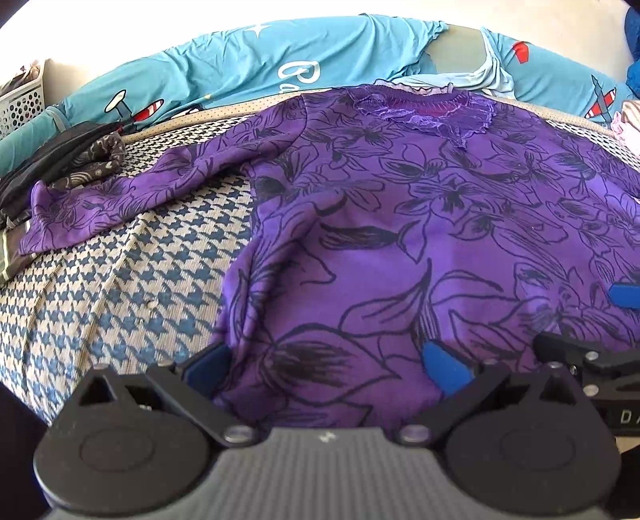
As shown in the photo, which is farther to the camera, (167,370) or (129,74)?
(129,74)

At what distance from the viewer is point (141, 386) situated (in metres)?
0.075

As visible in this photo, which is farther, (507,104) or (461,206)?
(507,104)

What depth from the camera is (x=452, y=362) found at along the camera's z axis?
10.7 cm

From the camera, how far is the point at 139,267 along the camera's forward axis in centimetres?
20.6

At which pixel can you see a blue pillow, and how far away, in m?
(260,68), 0.433 m

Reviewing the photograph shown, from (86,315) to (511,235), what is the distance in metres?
0.326

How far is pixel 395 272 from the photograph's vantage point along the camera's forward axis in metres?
0.176

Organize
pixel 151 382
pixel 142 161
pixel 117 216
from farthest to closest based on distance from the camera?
1. pixel 142 161
2. pixel 117 216
3. pixel 151 382

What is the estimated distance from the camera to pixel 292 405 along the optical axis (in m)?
0.128

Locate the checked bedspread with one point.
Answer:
[120,288]

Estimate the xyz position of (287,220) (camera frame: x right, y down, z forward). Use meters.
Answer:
(-0.026, -0.035, 0.189)

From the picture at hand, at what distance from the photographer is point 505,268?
168 millimetres

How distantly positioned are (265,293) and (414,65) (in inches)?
20.50

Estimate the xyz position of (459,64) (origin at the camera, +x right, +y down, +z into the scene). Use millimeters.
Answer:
(259, -411, 430)

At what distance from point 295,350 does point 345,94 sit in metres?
0.382

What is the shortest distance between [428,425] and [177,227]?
9.95 inches

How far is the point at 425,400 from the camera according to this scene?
0.410 feet

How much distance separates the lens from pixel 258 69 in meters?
0.433
